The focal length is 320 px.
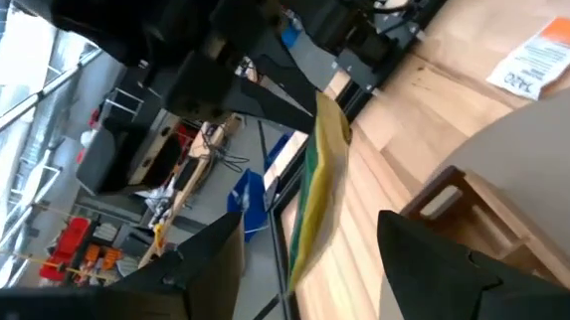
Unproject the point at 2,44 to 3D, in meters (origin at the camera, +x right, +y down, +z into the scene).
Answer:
(-2.854, -1.169, 3.255)

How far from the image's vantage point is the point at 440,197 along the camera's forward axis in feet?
1.013

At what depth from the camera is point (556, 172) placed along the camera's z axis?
268mm

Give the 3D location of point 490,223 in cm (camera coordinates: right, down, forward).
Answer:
(18.7, 5.8, 28.9)

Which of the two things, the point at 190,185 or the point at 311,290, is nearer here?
the point at 311,290

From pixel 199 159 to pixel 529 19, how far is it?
6.241 feet

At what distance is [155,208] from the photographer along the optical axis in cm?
255.1

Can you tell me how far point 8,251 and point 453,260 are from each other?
5.220 meters

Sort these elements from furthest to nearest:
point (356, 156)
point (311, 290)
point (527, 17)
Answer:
1. point (356, 156)
2. point (311, 290)
3. point (527, 17)

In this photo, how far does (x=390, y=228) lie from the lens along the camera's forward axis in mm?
94

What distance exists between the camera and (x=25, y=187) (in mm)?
3982

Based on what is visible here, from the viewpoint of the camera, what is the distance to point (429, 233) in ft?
0.278

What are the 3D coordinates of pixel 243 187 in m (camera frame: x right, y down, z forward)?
(-0.402, 0.264, 3.088)

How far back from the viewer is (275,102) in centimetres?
14.7

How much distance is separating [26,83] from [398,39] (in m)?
4.433

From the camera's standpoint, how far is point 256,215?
269.5cm

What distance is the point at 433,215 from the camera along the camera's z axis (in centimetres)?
31.1

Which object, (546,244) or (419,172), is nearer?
(546,244)

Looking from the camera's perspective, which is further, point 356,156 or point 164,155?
point 356,156

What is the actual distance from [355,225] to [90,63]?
4962 mm

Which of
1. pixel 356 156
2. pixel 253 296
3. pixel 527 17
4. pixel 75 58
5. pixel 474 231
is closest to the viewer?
pixel 474 231

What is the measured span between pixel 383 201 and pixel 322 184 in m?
0.344

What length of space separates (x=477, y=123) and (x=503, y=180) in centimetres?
8.0
